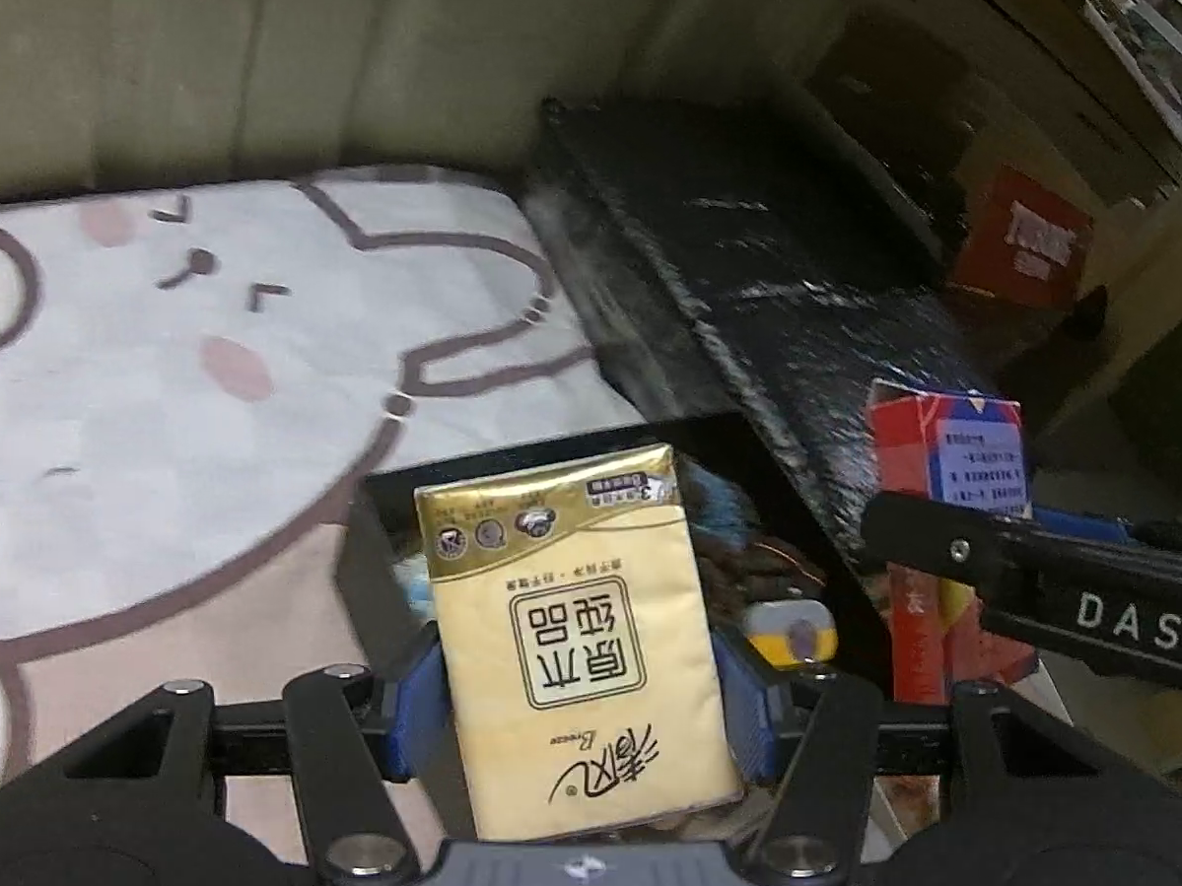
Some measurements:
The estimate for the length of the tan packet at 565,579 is 0.070 m.
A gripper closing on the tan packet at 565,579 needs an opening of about 0.049 m.
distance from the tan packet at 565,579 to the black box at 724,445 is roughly 0.238 m
